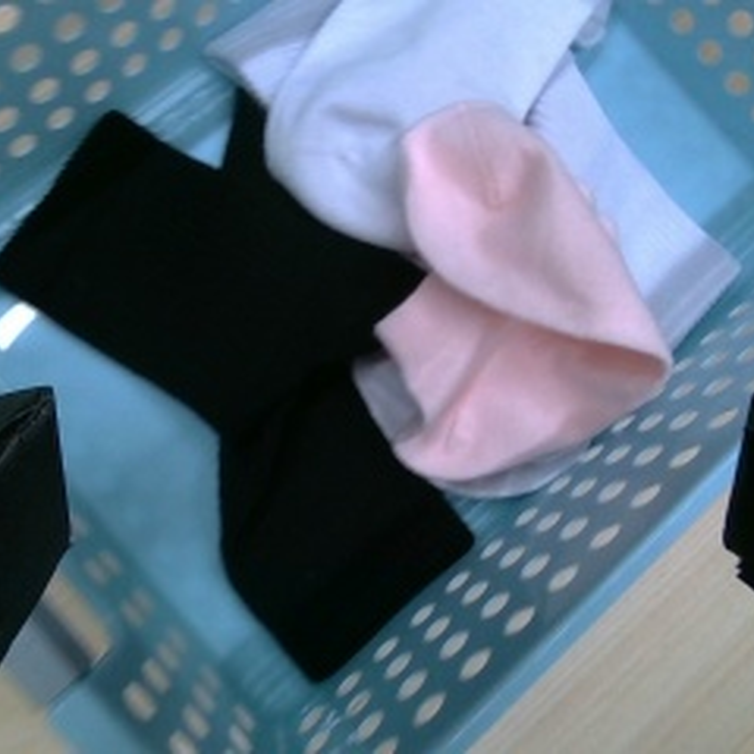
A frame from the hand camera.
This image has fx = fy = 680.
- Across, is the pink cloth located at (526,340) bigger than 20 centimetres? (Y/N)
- N.
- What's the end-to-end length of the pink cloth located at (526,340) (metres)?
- Approximately 0.107 metres.
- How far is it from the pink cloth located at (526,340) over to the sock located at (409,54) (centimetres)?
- Approximately 10.2 centimetres.
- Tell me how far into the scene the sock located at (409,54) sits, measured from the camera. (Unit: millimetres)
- Approximately 223 millimetres.
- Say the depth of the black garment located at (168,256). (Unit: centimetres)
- Approximately 22.9 centimetres.
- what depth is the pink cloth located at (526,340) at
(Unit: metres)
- Approximately 0.207 metres.
